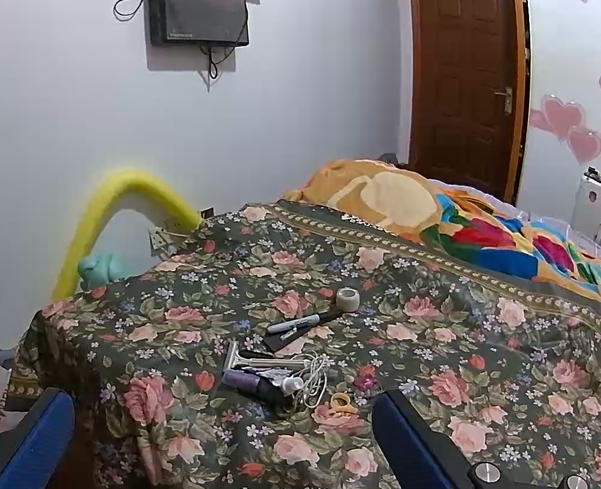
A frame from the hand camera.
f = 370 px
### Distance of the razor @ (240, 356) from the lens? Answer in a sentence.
From the viewpoint of this photo, the razor @ (240, 356) is 44.5 centimeters away.

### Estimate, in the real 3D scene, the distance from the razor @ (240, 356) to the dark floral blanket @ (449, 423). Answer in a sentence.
A straight line from the razor @ (240, 356) to the dark floral blanket @ (449, 423) would be 27.3 centimeters long.

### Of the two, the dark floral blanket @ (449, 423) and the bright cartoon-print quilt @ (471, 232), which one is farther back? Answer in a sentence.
Comparing how far the dark floral blanket @ (449, 423) and the bright cartoon-print quilt @ (471, 232) are from the camera, the farther is the bright cartoon-print quilt.

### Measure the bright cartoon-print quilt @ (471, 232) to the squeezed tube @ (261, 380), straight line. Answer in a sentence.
The distance separating the bright cartoon-print quilt @ (471, 232) and the squeezed tube @ (261, 380) is roughly 66.9 centimeters.

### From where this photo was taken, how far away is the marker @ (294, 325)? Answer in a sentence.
The marker @ (294, 325) has a depth from the camera of 51.2 centimeters.

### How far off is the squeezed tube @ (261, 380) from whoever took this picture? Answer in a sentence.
Measured from the camera, the squeezed tube @ (261, 380) is 39.5 centimeters away.

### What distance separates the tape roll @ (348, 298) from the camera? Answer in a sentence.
From the look of it, the tape roll @ (348, 298) is 56.5 centimeters from the camera.

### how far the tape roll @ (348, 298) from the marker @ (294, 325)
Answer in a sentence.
The distance separating the tape roll @ (348, 298) and the marker @ (294, 325) is roughly 10.3 centimeters.

